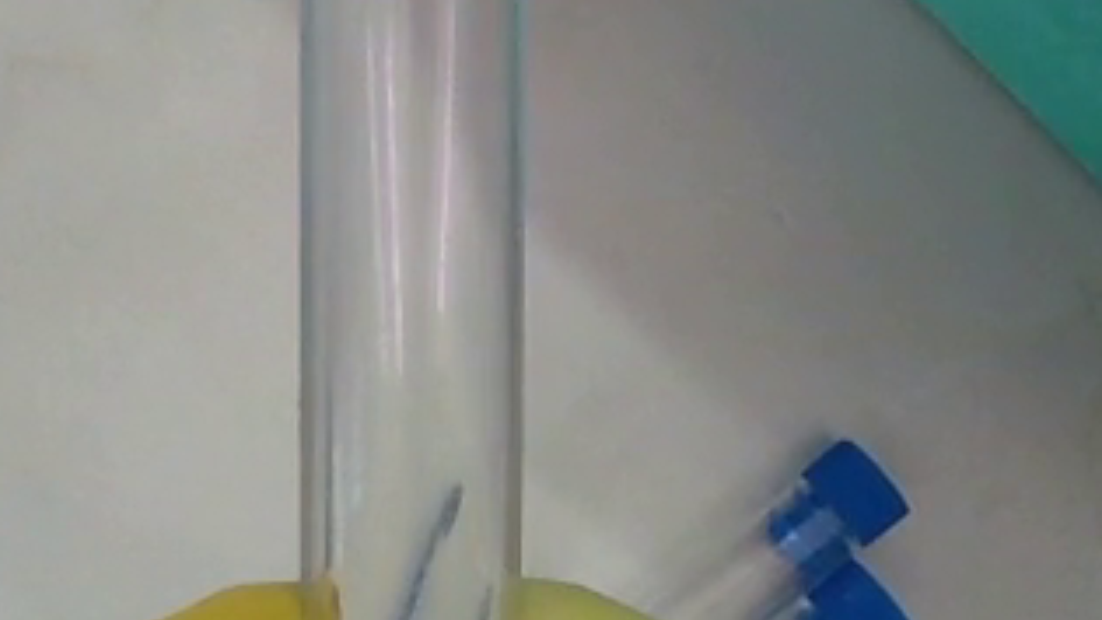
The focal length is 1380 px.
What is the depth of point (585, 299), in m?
0.238
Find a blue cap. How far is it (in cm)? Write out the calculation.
Location: (841, 478)
Edges: (823, 455), (890, 527)
Size in the image = sqrt((890 - 823)**2 + (527 - 455)**2) = 98 px
True size ~ 1.5 cm
Distance = focal length * true size / size in the image = 1380 * 1.5 / 98 = 21.1 cm
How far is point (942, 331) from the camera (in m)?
0.235
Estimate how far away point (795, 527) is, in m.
0.225
